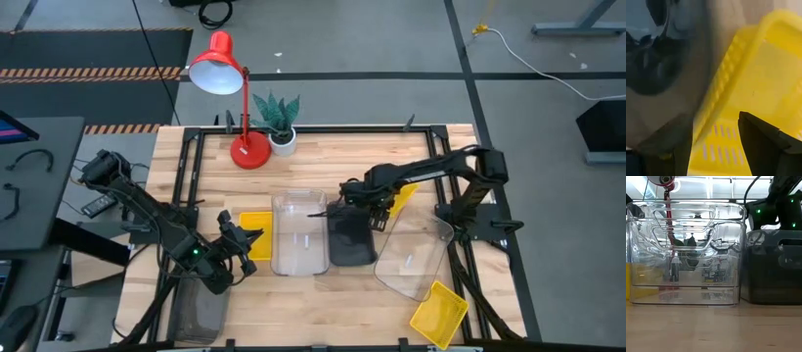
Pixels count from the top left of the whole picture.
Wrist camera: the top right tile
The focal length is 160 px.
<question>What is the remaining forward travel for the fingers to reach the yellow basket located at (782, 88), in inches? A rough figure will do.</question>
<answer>Roughly 2 in.</answer>
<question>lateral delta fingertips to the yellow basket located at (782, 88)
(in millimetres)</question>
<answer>Right: 67 mm.</answer>
